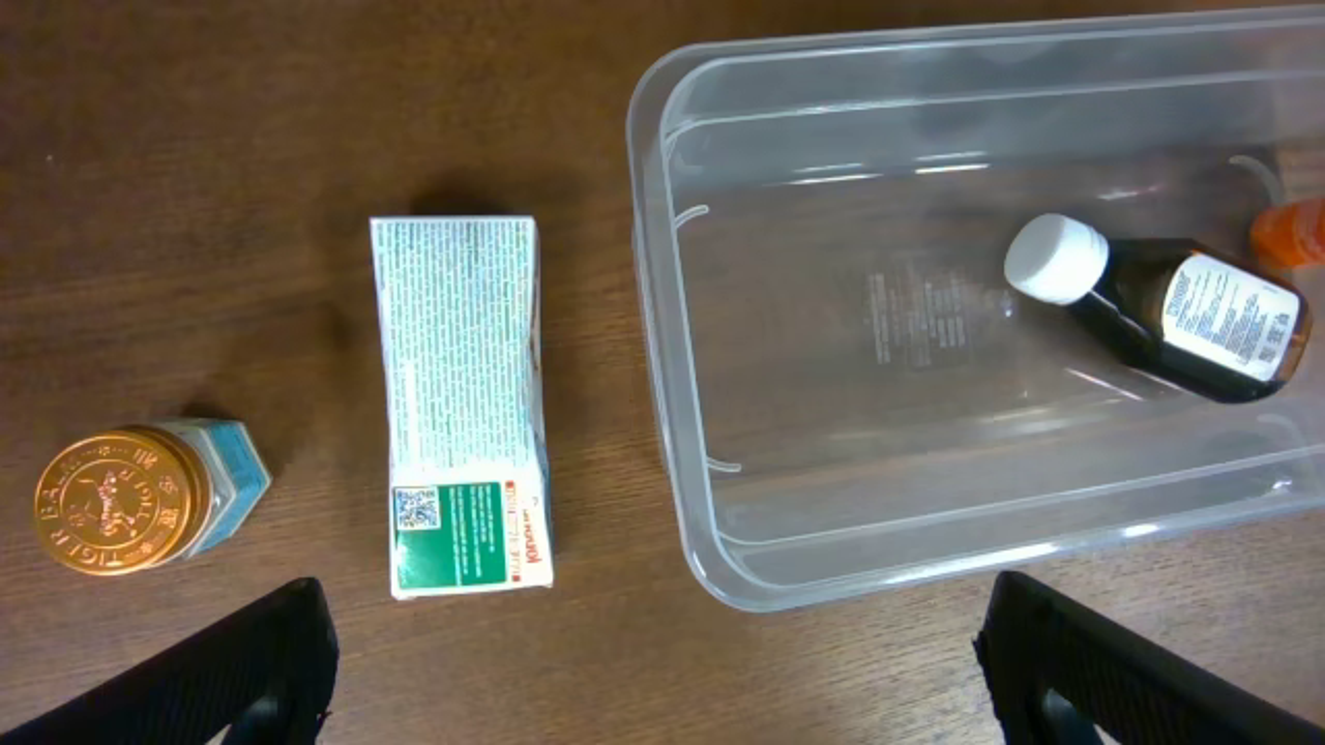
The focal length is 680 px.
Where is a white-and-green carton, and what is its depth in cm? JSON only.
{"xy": [466, 404], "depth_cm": 21.0}
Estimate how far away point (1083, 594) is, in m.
0.28
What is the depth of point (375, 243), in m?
0.21
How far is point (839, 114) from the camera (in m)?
0.23
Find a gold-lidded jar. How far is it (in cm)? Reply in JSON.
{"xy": [121, 497], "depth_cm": 17.5}
